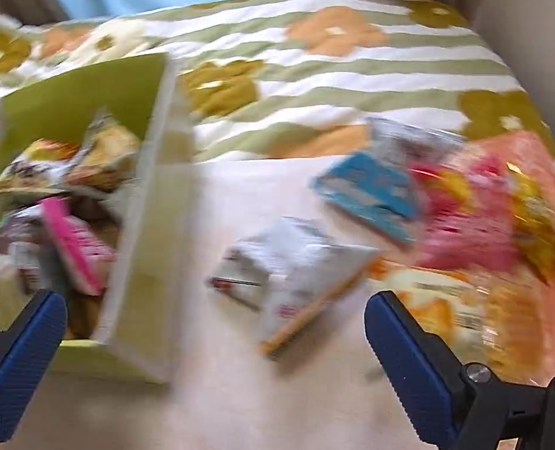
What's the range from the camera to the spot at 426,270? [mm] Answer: 271 mm
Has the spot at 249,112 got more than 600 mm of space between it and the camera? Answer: Yes
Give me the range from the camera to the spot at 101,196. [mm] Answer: 321 mm
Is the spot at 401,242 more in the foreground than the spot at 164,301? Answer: No
